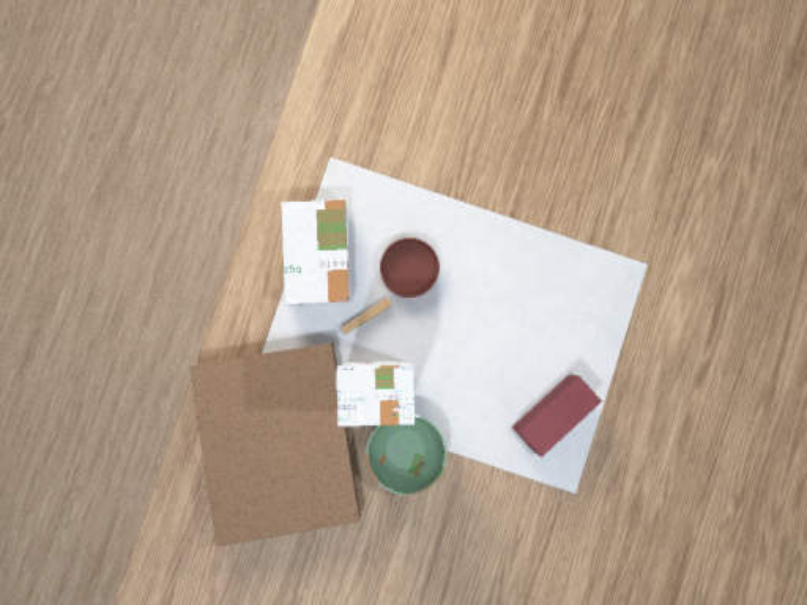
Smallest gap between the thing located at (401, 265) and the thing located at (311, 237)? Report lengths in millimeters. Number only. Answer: 36
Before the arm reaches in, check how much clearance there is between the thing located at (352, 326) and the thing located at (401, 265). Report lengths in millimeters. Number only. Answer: 9
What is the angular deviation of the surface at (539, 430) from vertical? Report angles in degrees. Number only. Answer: 90
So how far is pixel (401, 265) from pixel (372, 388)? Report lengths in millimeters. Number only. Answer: 244
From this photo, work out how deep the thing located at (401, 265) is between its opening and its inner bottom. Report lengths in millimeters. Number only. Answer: 16
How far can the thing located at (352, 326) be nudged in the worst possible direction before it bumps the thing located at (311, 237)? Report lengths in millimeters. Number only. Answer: 18
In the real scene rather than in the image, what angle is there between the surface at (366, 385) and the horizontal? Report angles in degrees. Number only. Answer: 0
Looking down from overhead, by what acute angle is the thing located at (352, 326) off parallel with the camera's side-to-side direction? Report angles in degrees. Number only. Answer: 33
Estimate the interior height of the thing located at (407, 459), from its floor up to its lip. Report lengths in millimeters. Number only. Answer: 43
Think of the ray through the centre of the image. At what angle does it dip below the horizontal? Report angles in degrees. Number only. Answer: 86
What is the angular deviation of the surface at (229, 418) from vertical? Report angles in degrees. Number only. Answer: 90
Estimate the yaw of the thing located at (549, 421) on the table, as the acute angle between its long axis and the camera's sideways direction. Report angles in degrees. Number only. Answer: 42
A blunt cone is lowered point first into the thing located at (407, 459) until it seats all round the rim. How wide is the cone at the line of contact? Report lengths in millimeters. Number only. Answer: 87
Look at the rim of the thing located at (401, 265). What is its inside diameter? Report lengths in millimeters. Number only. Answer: 67
